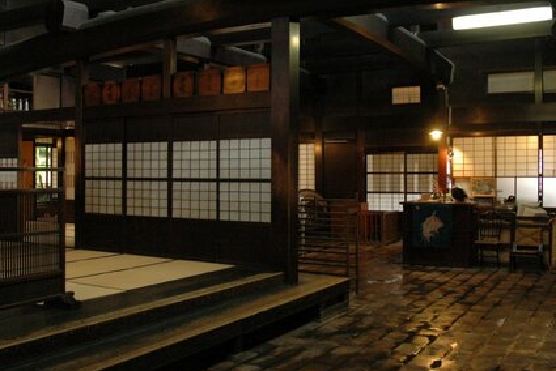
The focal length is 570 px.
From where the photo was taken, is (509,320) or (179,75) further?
(179,75)

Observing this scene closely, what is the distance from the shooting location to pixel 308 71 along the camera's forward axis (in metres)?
13.6

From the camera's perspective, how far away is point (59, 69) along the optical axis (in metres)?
13.6

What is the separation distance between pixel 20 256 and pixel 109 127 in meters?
4.95

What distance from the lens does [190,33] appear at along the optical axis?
7410 millimetres

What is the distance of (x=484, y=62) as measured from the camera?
1250cm

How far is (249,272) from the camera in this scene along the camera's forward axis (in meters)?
6.72

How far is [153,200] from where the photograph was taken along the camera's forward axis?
8.48 m

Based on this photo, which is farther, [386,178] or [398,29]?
[386,178]

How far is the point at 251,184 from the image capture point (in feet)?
24.2

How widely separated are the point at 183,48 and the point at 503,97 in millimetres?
7015

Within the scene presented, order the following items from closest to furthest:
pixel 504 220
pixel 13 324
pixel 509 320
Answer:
pixel 13 324
pixel 509 320
pixel 504 220

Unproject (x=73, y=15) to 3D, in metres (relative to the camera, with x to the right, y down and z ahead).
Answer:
(-2.88, -2.41, 8.02)

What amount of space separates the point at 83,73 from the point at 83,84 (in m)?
0.19

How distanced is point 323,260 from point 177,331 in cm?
351

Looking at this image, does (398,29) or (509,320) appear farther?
(398,29)

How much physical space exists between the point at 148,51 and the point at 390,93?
609 centimetres

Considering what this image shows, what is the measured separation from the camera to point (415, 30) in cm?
1003

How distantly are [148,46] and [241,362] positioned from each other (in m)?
5.89

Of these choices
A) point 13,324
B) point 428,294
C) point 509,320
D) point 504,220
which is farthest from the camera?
point 504,220

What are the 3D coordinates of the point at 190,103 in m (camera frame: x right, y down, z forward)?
(-1.22, -1.14, 7.96)

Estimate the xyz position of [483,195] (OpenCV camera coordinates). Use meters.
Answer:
(4.54, 0.21, 12.66)

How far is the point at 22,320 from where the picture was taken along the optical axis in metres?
4.40
